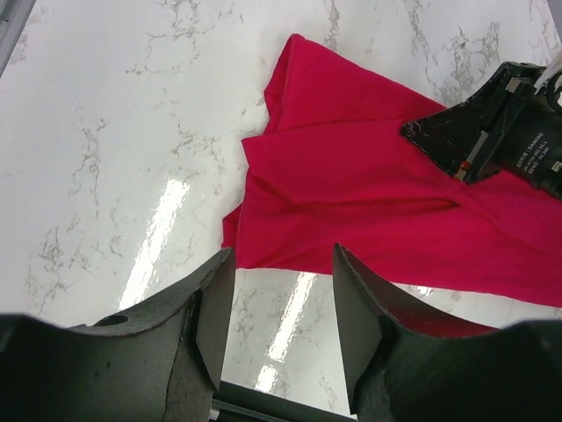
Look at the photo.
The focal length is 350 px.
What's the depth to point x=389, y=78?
37.3 cm
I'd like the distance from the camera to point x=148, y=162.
32.5 cm
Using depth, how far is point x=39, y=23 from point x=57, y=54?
3.0 cm
